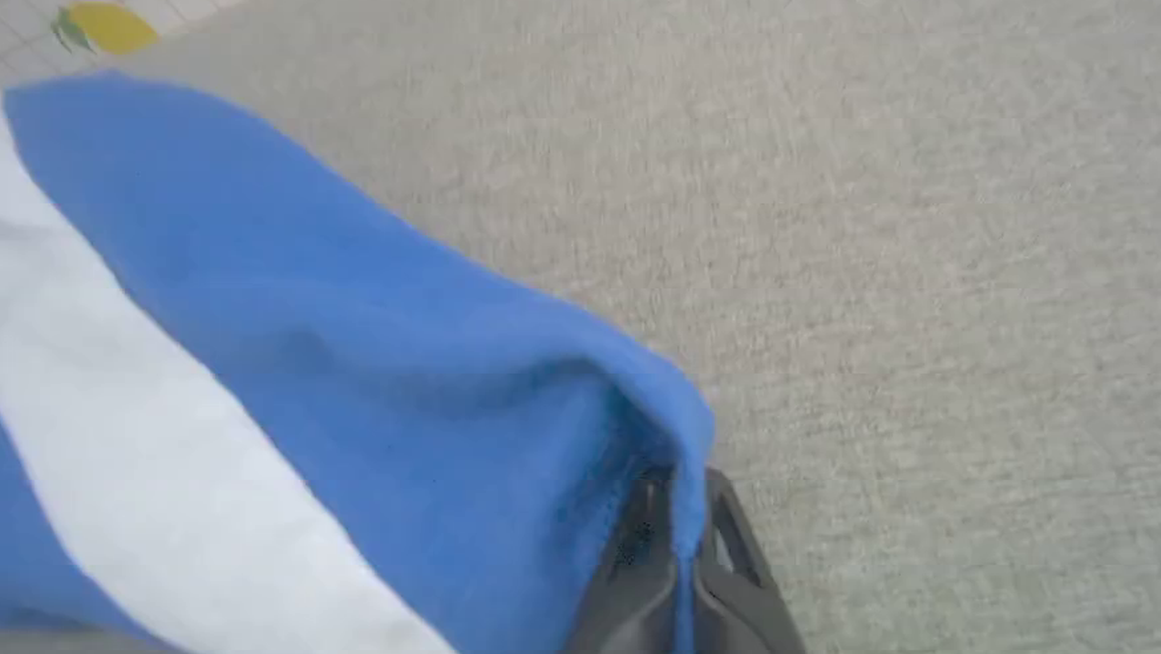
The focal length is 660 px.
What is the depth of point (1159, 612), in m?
0.10
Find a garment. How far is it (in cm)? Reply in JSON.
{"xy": [63, 298], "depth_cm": 11.5}
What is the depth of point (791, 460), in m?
0.13
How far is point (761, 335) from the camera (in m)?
0.14
